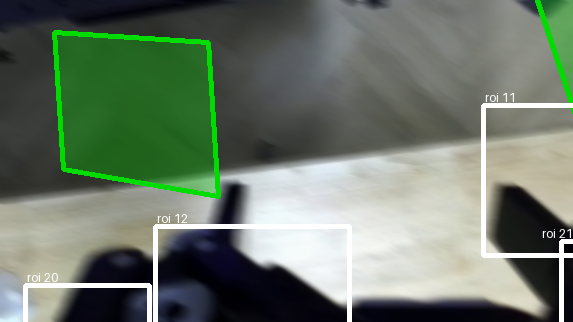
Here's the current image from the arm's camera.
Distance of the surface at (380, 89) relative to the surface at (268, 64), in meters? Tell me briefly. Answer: My estimate is 0.3 m.
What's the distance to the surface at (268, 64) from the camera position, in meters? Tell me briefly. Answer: I'd estimate 1.2 m.
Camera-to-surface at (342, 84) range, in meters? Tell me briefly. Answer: It's 1.3 m away.
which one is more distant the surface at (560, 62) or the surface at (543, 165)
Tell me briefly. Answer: The surface at (560, 62) is the more distant one.
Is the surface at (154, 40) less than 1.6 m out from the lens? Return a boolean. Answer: True
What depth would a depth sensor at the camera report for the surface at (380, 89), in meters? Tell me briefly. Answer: Approximately 1.3 m.
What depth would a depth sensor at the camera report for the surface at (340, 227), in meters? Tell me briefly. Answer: Somewhere near 0.6 m.
